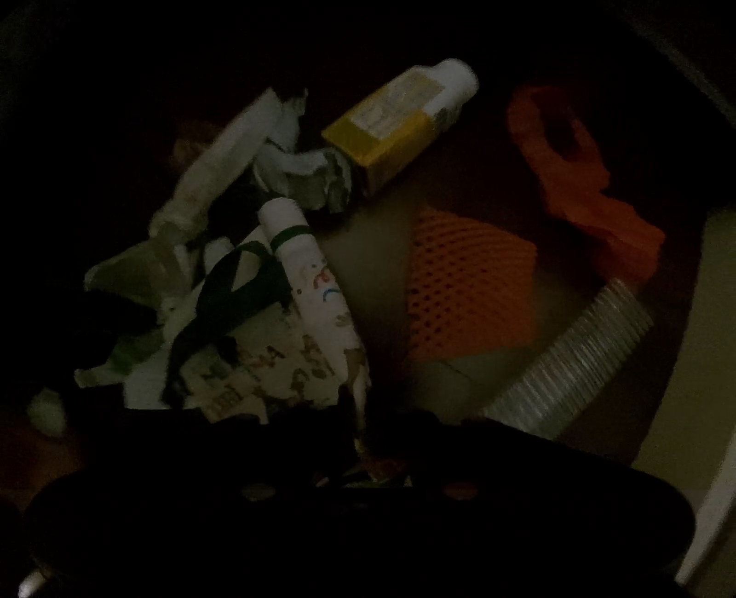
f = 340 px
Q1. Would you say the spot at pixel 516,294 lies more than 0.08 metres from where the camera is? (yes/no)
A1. Yes

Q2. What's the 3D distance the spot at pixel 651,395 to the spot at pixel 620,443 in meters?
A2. 0.040

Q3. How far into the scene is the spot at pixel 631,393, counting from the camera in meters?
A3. 0.175

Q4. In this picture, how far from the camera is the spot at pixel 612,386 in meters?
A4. 0.176

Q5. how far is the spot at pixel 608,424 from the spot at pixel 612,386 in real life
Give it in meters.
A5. 0.025

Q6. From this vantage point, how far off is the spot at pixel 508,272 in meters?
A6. 0.184

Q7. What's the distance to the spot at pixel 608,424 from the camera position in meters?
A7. 0.175

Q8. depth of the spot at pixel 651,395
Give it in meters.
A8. 0.172

